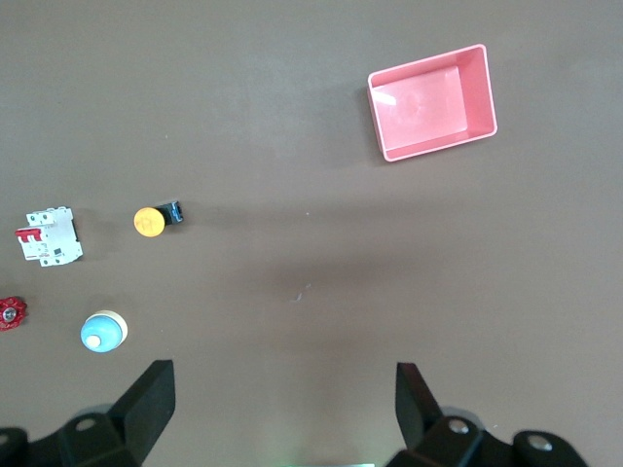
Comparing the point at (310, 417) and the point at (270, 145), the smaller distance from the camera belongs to the point at (270, 145).
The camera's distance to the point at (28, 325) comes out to 24 inches.
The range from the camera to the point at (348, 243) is 23 inches.
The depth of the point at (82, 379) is 25 inches.
